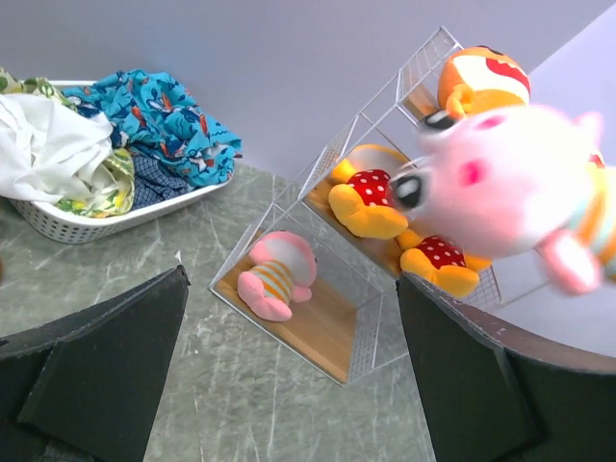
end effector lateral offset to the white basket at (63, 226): 297 millimeters left
